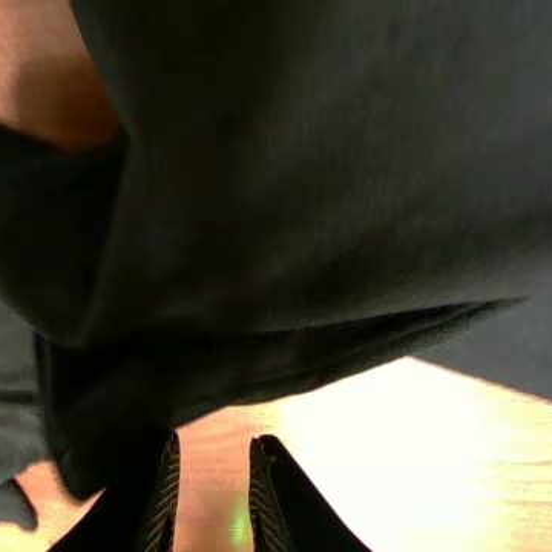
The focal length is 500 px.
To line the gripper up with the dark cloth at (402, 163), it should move 0.056 metres right and 0.037 metres up.
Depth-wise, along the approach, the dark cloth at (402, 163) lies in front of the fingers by 0.078 metres.
